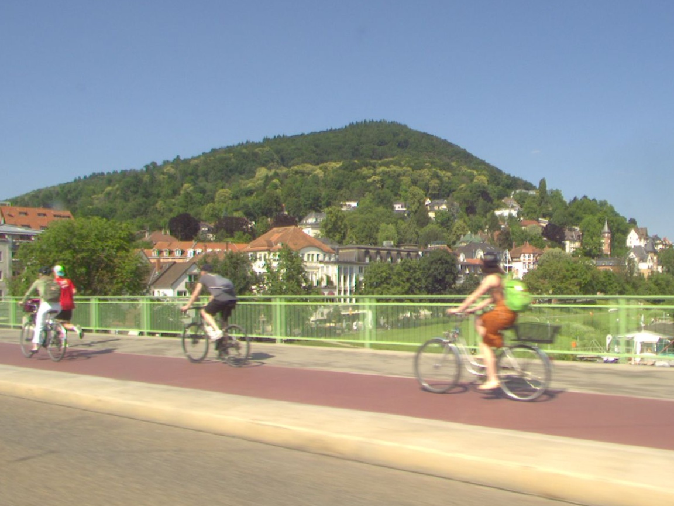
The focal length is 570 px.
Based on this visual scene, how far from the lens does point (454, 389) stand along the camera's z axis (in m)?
7.07

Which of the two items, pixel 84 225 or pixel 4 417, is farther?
pixel 84 225

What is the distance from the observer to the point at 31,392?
890 cm

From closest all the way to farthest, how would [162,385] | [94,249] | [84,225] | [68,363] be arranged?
[162,385], [68,363], [94,249], [84,225]

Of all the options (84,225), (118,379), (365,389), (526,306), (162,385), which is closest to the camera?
(526,306)

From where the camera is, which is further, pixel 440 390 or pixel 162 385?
pixel 162 385

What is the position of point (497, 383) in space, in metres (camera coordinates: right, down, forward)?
(1.87, 1.46, 6.44)

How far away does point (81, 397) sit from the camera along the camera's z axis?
8.07 meters

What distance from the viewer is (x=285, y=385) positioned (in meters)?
7.91

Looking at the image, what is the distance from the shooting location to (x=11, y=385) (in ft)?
30.7

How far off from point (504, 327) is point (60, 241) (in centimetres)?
6328

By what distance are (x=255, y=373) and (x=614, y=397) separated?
526 cm

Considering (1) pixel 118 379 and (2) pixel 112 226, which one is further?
(2) pixel 112 226

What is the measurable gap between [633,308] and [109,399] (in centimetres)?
756

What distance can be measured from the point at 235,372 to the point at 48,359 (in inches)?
182

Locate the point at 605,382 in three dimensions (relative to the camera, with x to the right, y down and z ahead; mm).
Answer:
(3555, 1641, 7136)

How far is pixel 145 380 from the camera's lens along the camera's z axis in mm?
8695

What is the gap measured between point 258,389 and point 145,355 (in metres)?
4.76

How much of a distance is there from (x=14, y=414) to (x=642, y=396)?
7.71m

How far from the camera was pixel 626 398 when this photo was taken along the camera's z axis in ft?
20.1

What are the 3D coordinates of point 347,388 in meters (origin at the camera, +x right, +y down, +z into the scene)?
(0.15, 1.71, 7.50)

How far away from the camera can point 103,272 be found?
69837 millimetres

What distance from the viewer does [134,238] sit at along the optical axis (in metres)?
71.8
